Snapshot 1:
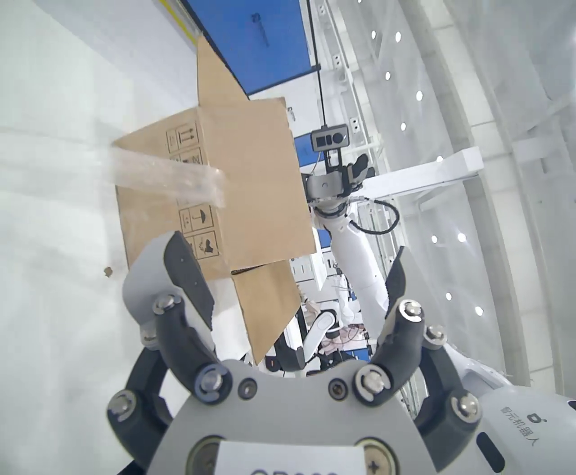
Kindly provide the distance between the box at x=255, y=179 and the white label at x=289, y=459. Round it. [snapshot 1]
The actual distance between the box at x=255, y=179 and the white label at x=289, y=459 is close to 1ft.
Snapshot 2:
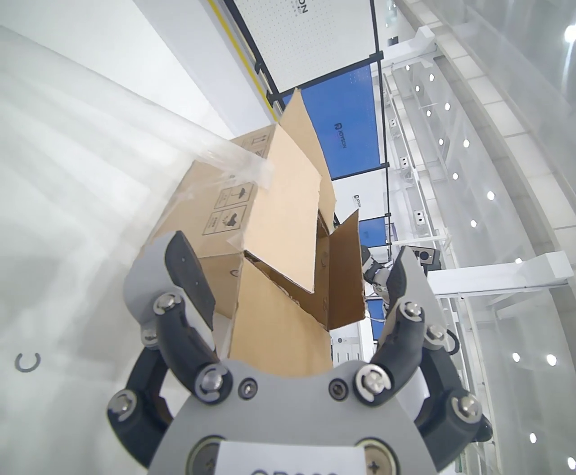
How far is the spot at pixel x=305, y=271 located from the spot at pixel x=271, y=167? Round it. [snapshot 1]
Going straight from the spot at pixel x=305, y=271 to the spot at pixel x=271, y=167 covers 10ft.
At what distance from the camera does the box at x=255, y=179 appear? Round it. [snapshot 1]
The range from the camera to the box at x=255, y=179 is 1ft.
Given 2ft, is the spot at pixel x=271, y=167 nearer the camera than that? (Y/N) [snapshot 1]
Y.
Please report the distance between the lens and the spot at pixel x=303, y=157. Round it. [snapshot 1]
The spot at pixel x=303, y=157 lies at roughly 16ft from the camera.
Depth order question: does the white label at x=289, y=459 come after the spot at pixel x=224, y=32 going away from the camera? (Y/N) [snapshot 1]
N.
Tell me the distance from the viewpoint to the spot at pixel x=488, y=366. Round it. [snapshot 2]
The distance between the lens and the spot at pixel x=488, y=366 is 17ft.
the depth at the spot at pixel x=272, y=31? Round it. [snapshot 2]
Relative to the camera, the spot at pixel x=272, y=31 sits at a depth of 6ft.
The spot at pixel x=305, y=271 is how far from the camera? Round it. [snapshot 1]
The camera is separated from the spot at pixel x=305, y=271 by 11ft.
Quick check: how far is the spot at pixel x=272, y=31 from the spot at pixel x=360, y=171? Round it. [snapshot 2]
In the real scene, the spot at pixel x=272, y=31 and the spot at pixel x=360, y=171 are separated by 7ft, point to point.
